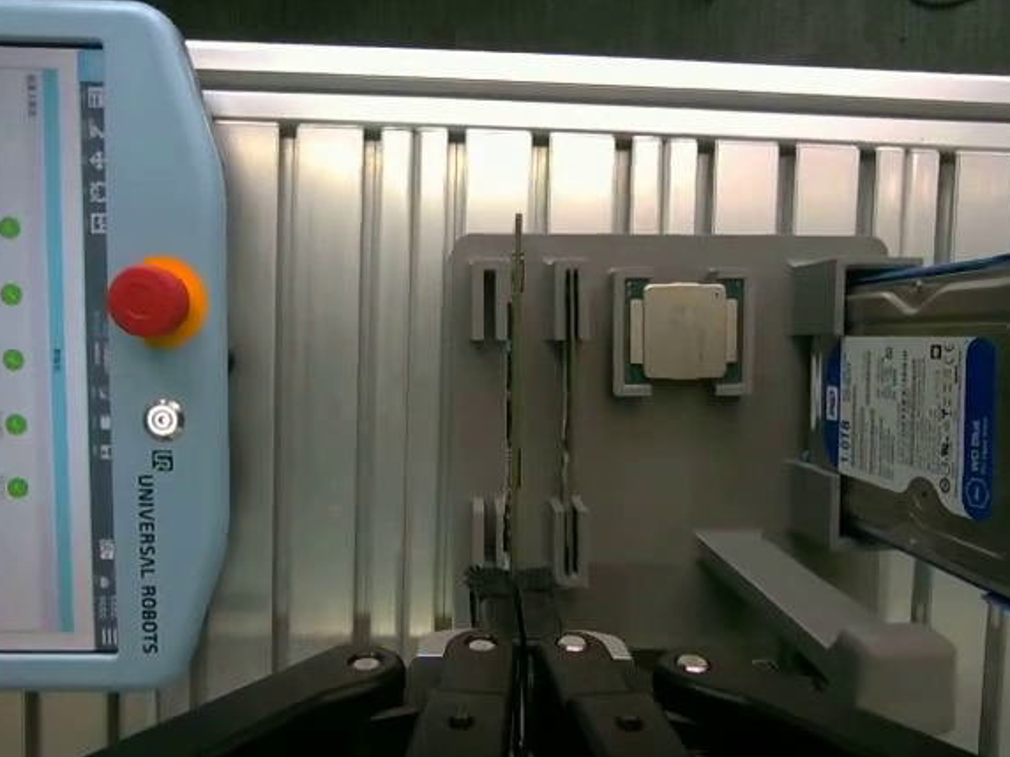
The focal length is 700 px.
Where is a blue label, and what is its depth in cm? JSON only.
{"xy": [979, 427], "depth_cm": 22.0}
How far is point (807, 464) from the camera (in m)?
0.32
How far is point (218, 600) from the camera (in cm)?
33.5
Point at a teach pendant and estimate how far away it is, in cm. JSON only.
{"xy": [62, 346], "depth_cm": 29.4}
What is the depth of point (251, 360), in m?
0.33
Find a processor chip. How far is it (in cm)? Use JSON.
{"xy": [682, 330], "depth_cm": 31.5}
